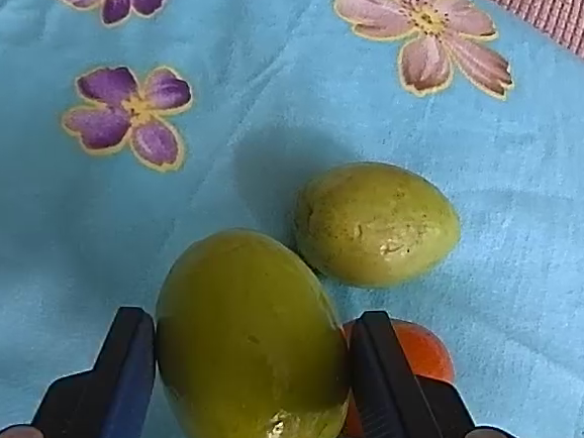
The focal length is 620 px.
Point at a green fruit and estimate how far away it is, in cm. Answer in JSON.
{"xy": [248, 340], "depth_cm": 11.1}
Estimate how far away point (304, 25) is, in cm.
24.0
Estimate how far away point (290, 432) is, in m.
0.109
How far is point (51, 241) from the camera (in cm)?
16.6
